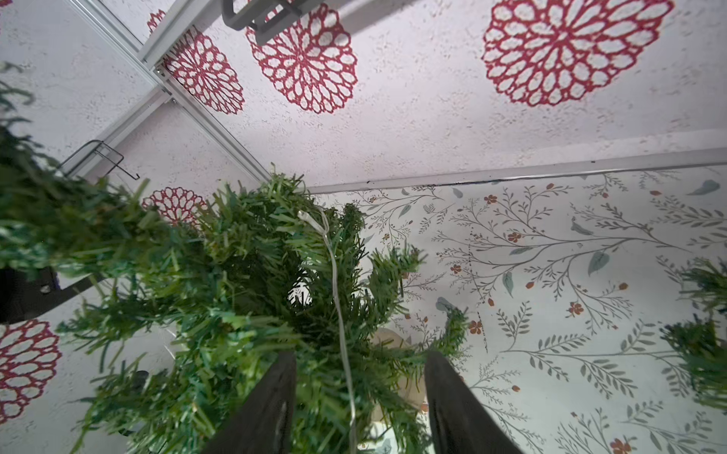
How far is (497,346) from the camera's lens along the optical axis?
0.991ft

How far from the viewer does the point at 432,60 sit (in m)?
0.37

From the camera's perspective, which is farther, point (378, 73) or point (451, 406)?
point (378, 73)

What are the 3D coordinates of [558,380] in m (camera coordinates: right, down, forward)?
(0.204, 0.152, 0.260)

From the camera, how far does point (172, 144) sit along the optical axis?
0.63 metres

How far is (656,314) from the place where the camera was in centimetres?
25.1

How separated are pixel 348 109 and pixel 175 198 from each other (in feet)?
1.61

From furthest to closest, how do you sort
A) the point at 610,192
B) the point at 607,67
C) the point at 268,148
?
the point at 268,148 → the point at 610,192 → the point at 607,67

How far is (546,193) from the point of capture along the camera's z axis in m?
0.38

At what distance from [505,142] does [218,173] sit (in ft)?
2.34

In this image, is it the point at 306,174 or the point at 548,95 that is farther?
the point at 306,174

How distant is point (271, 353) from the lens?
0.12m

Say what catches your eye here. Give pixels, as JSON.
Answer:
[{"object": "string light", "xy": [337, 298]}]

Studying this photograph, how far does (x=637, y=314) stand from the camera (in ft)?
0.85

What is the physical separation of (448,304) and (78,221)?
0.37 meters

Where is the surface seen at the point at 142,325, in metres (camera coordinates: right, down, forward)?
(-0.117, 0.052, 0.136)

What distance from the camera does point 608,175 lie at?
13.58 inches

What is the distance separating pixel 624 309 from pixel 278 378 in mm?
356
